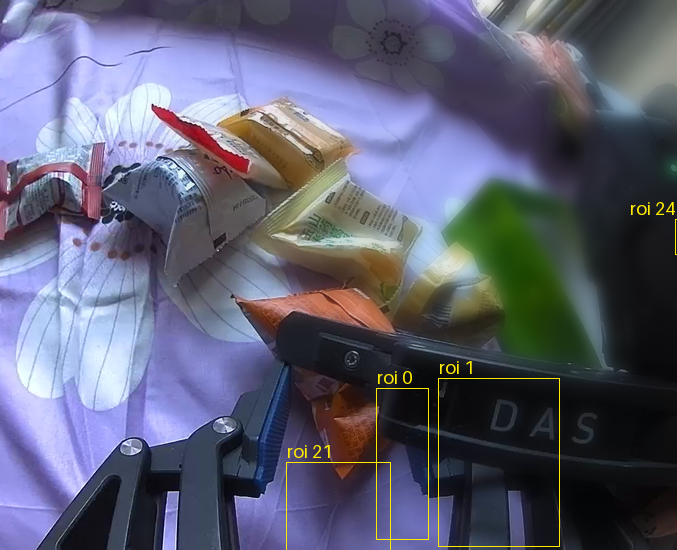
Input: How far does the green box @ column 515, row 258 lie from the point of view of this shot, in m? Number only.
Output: 0.208
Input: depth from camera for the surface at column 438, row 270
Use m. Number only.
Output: 0.175
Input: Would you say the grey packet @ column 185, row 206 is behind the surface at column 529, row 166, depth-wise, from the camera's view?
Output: No.
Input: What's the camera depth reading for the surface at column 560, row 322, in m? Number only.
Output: 0.178
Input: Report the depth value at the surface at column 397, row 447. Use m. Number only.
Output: 0.150
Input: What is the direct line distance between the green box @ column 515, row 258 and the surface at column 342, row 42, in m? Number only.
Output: 0.446
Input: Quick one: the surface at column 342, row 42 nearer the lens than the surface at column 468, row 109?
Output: Yes.
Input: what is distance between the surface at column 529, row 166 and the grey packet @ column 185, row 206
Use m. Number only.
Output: 0.632
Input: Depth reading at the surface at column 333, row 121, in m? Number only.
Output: 0.292
